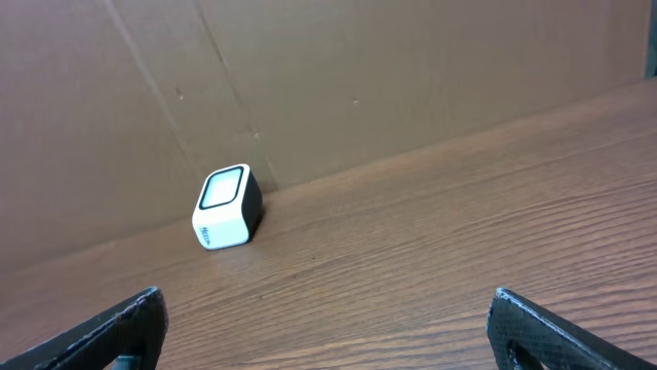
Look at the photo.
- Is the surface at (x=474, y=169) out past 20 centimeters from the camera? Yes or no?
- yes
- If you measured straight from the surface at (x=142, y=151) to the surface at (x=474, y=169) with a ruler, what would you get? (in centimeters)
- 60.1 centimeters or so.
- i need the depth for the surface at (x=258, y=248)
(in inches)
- That's 19.5 inches.
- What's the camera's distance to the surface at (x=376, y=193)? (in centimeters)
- Depth: 52.0 centimeters.
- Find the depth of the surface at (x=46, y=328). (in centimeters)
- It's 49.9 centimeters away.
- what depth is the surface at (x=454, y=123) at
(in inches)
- Maybe 23.5 inches.
